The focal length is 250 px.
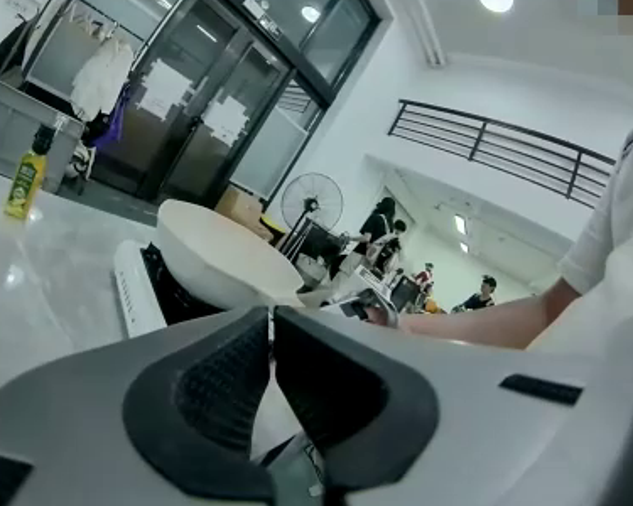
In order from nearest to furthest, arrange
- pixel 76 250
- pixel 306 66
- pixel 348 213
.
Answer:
1. pixel 76 250
2. pixel 306 66
3. pixel 348 213

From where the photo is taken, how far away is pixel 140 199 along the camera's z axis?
249.2 centimetres

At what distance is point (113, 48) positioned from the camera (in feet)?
4.112

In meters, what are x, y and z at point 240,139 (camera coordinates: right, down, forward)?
(-0.963, -1.452, 2.950)

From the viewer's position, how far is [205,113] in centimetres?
243.4

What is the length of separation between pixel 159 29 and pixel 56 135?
1.479 m

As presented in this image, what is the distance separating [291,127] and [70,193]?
2.955 metres

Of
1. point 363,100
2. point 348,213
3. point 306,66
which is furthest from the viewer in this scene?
point 348,213

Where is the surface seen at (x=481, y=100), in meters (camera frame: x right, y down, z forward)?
(2.868, -2.321, 3.481)

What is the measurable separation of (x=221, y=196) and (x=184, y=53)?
6.067ft

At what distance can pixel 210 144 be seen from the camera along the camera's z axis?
2.701 meters

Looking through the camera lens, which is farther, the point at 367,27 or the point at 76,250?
the point at 367,27

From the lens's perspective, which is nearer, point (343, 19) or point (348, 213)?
point (343, 19)

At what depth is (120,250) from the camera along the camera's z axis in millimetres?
407

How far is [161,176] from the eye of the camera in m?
2.506

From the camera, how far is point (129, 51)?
130.3cm

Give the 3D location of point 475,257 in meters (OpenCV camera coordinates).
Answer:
(3.881, 0.243, 6.077)

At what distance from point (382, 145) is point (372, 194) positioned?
111.1cm

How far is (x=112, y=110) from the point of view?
149.4 cm

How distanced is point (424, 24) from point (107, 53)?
4675mm

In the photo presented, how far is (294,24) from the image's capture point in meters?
2.511

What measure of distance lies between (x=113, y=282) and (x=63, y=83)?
2.519m

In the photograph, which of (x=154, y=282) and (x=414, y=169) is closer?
(x=154, y=282)
